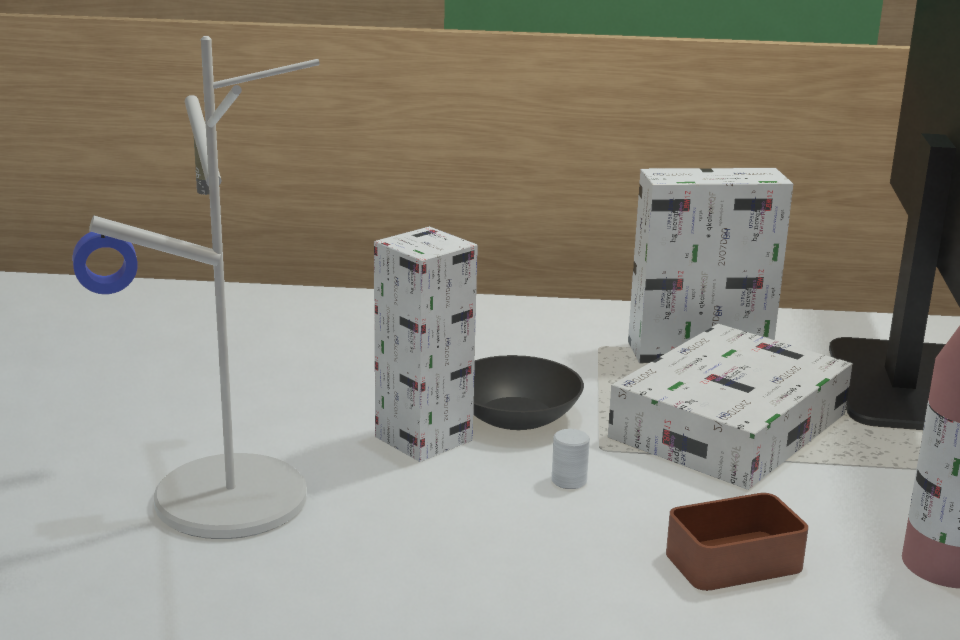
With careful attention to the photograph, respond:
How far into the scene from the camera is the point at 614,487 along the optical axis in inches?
48.92

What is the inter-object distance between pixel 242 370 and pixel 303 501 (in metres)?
0.312

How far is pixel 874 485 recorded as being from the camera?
125.8cm

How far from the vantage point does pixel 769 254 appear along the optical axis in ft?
4.815

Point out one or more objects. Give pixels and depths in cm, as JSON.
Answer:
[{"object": "cylinder", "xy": [570, 458], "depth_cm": 122.3}]

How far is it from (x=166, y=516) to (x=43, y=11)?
3.372 meters

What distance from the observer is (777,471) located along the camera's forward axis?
4.196 ft

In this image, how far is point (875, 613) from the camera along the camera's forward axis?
1.064 m

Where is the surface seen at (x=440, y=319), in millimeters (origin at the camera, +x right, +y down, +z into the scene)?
(-37, 0, 1238)

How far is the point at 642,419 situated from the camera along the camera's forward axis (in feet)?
4.253

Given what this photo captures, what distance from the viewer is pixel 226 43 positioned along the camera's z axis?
175.0cm

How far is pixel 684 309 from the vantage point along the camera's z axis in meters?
1.483

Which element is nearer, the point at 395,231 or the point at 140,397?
the point at 140,397

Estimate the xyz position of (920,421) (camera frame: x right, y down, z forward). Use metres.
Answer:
(0.456, 0.105, 1.361)

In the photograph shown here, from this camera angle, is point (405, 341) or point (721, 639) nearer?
point (721, 639)

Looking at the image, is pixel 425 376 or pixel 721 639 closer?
pixel 721 639

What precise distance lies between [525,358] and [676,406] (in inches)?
8.37

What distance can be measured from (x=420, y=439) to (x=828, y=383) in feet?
1.373
